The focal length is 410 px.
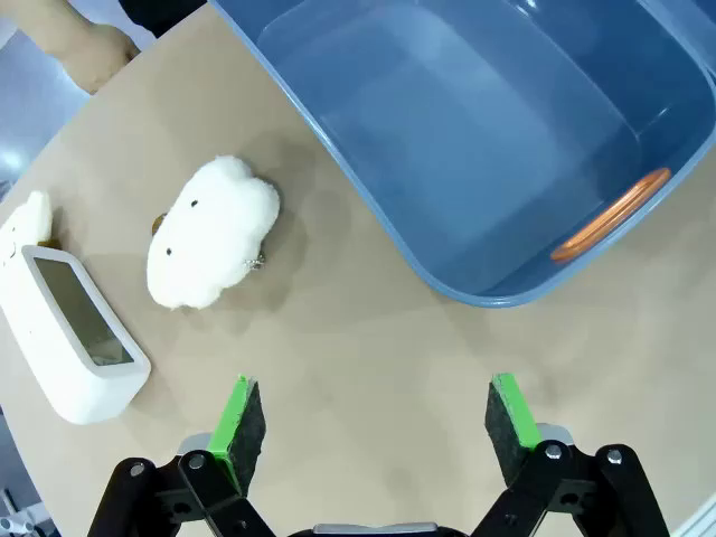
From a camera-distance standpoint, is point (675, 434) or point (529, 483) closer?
point (529, 483)

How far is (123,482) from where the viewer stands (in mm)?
81

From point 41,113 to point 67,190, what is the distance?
174.6cm

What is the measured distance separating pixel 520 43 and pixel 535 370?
0.741 ft

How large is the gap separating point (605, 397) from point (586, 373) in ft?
0.07

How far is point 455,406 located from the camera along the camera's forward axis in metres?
0.23

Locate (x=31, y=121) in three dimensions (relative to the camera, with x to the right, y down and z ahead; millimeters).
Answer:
(-1545, -727, 1374)

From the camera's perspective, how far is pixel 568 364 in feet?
0.72

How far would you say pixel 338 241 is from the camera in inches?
9.90

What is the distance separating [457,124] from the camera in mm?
244

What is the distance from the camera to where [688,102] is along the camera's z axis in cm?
15.8

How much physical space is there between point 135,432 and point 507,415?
0.877ft

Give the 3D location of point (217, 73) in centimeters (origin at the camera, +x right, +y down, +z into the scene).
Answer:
(-11.3, -16.2, 28.6)

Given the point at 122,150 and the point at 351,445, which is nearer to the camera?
the point at 351,445

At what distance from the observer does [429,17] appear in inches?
10.10

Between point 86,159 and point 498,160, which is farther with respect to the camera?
point 86,159

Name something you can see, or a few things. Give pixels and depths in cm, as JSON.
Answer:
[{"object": "cloud plush", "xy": [213, 246], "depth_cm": 21.8}, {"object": "small plush", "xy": [33, 218], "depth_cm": 26.2}]

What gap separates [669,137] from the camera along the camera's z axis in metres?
0.18
